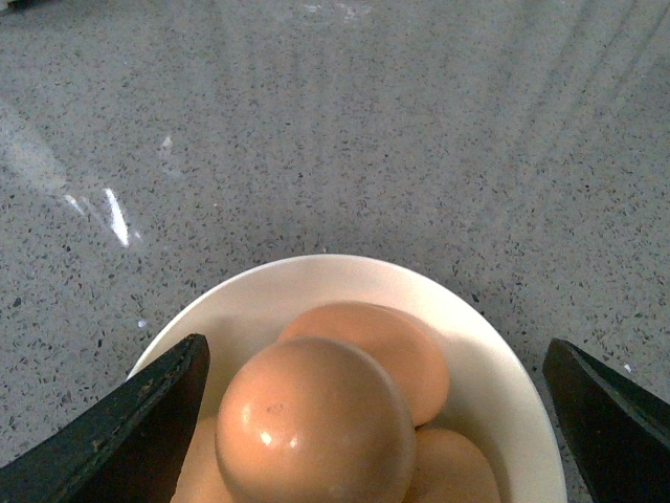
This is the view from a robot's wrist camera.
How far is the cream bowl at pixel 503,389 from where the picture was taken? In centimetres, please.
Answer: 11.9 cm
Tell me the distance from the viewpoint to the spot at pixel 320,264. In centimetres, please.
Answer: 13.4 cm
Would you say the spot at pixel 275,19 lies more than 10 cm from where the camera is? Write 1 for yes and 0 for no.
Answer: 1
